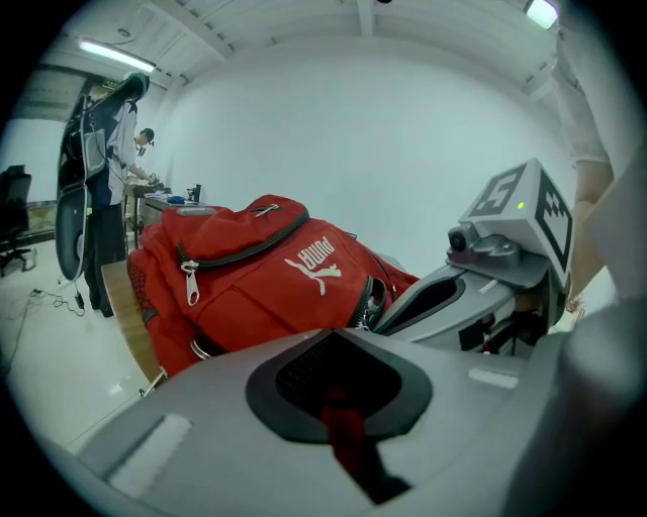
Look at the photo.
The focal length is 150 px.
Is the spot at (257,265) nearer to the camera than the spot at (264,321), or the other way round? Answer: The spot at (264,321)
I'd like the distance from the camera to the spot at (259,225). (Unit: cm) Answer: 18.3 centimetres
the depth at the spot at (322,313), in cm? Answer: 13.0 centimetres
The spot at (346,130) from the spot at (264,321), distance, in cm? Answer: 118.4 centimetres
